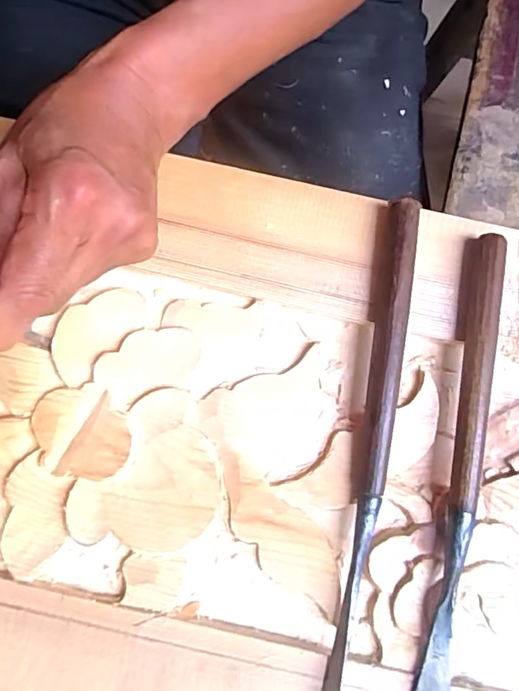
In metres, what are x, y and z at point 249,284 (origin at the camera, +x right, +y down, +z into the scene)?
(-0.006, -0.036, 0.305)

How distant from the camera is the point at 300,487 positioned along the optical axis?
0.960ft

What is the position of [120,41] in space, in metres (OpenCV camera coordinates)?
(-0.072, -0.158, 0.261)

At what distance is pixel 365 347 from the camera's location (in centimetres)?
30.5

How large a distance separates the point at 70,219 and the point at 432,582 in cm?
25.1

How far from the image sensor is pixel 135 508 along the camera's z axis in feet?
0.952

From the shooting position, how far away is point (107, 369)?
0.300 meters

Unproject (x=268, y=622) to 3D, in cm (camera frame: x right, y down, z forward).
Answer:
(0.5, 13.9, 28.5)

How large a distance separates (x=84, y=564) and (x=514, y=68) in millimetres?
439

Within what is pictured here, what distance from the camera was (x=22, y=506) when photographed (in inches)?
11.39

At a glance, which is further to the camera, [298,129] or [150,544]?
[298,129]

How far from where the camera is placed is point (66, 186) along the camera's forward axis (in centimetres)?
21.6

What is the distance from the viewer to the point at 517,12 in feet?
1.273

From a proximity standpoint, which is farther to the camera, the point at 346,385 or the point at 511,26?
the point at 511,26

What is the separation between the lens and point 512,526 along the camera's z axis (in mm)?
288

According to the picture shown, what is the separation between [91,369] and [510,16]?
0.411 meters

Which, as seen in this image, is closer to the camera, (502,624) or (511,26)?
(502,624)

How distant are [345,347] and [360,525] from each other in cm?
9.4

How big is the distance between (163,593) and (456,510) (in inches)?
6.04

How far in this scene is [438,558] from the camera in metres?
0.283
